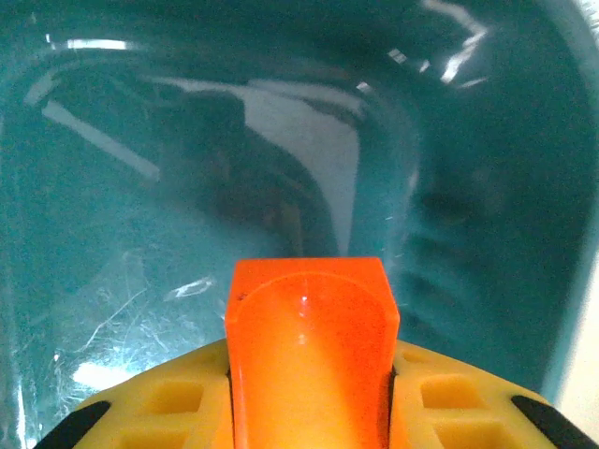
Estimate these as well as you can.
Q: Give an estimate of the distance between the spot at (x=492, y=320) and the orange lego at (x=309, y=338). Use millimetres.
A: 63 mm
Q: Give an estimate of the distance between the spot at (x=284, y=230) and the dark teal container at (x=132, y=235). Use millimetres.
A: 50 mm
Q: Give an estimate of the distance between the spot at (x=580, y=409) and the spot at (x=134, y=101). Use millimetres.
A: 262 mm
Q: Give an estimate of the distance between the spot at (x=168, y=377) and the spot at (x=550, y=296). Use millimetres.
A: 91 mm
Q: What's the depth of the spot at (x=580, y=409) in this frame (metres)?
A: 0.20 m
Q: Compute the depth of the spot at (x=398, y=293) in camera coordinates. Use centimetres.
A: 14 cm
